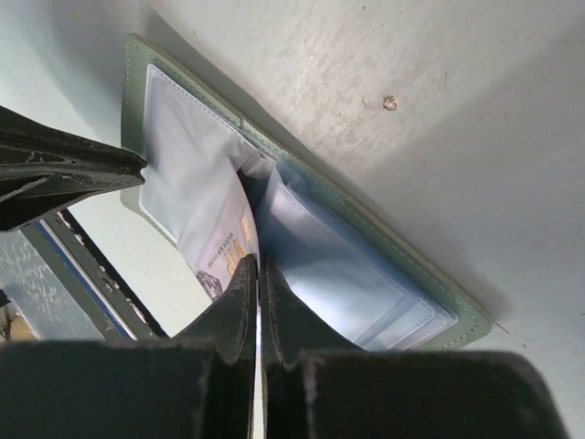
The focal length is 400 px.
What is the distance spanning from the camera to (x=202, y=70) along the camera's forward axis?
0.142 m

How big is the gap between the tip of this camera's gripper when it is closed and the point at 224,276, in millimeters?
34

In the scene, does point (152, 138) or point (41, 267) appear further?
point (41, 267)

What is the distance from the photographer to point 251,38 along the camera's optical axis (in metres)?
0.123

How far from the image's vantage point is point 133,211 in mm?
226

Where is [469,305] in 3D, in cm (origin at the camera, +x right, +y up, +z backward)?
(5.2, -2.5, -11.9)

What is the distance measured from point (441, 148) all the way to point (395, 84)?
21 mm

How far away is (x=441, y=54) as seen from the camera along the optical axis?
0.313 ft

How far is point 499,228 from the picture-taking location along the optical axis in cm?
10.8

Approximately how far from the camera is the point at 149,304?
283 millimetres

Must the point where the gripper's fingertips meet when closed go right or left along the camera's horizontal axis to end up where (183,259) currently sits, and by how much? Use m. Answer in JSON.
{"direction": "left", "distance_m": 0.049}

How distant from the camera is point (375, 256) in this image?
126mm

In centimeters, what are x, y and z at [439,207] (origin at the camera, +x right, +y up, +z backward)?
(4.1, 0.3, -11.5)

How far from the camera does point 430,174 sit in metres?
0.111

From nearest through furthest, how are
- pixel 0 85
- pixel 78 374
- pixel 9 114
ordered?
pixel 78 374 < pixel 9 114 < pixel 0 85

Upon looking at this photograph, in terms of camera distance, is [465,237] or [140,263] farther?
[140,263]

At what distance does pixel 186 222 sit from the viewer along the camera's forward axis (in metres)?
0.187

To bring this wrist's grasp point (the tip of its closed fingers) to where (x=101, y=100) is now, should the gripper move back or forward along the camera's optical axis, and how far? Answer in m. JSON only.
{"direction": "forward", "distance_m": 0.041}

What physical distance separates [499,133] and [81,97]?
0.197 m

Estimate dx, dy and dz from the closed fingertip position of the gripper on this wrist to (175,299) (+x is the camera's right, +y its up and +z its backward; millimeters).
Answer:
(-64, -35, -103)

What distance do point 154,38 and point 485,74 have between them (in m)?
0.118

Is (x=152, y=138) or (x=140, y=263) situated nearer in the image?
(x=152, y=138)

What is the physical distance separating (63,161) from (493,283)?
0.525ft

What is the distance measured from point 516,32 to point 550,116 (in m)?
0.020

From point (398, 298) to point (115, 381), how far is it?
0.107 meters

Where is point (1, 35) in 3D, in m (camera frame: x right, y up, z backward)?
(-0.174, 0.110, -0.221)

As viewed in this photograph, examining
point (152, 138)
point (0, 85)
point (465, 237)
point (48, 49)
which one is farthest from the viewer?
point (0, 85)
